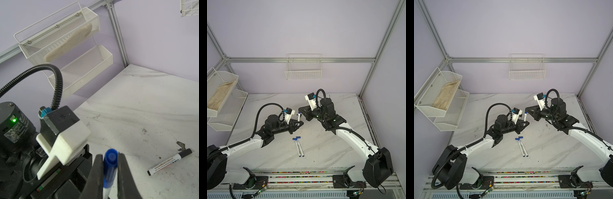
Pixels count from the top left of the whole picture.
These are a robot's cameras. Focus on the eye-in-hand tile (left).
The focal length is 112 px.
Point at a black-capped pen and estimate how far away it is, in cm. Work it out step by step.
Position in the image: (169, 162)
Edges: (147, 173), (190, 149)
Apparent span = sqrt((190 - 147)^2 + (173 - 149)^2) = 49 px
Actual span: about 13.8 cm
Depth = focal length * actual span / apparent span = 112 * 13.8 / 49 = 31.5 cm
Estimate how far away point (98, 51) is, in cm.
65.5
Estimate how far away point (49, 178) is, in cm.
13.9
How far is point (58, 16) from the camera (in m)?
0.518
